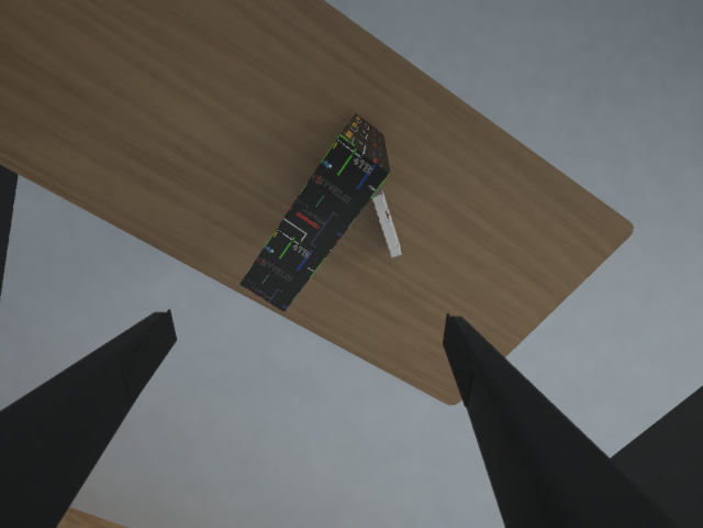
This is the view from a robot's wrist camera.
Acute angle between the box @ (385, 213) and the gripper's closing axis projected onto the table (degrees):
70 deg
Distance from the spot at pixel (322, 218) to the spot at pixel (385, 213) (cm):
15 centimetres
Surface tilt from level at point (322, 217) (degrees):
0 deg
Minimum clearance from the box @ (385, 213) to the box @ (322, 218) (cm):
2 centimetres
